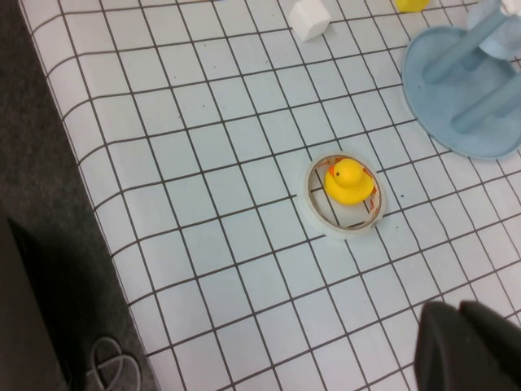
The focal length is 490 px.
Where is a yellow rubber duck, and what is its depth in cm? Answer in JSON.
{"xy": [348, 183], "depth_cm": 47.8}
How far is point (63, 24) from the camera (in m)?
0.480
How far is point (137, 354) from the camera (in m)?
1.124
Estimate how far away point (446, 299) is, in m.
0.507
